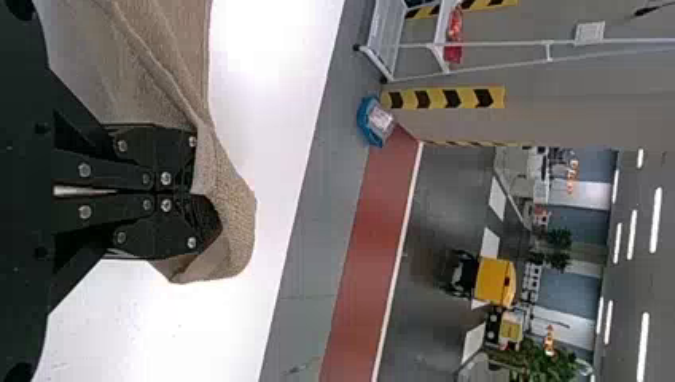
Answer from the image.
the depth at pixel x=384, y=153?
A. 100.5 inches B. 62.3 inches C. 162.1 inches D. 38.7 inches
A.

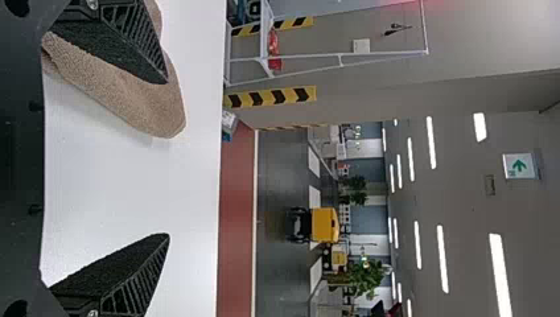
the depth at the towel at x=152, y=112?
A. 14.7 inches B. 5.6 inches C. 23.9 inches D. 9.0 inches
A.

